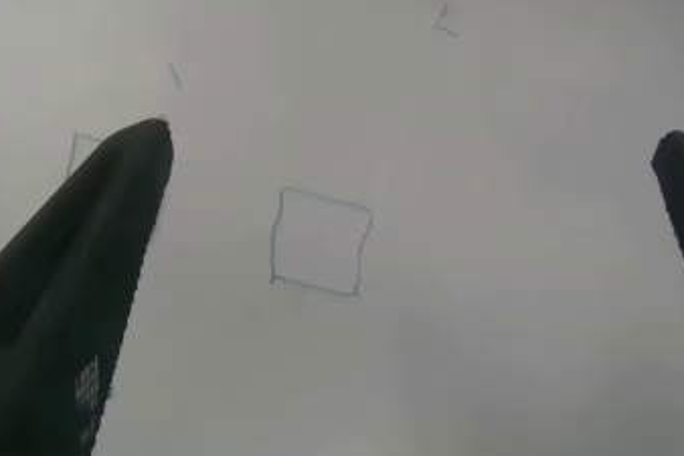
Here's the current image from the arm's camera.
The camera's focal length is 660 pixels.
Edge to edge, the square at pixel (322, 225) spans 0.05 meters.
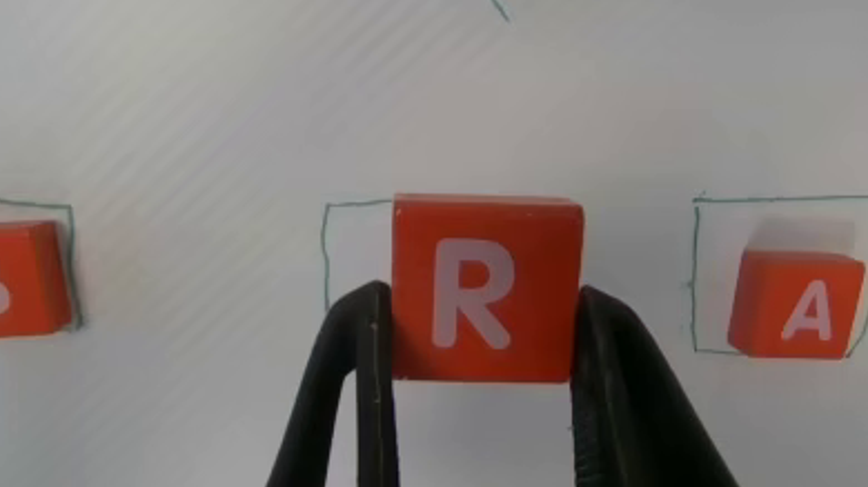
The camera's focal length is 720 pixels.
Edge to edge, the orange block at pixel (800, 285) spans 0.03 meters.
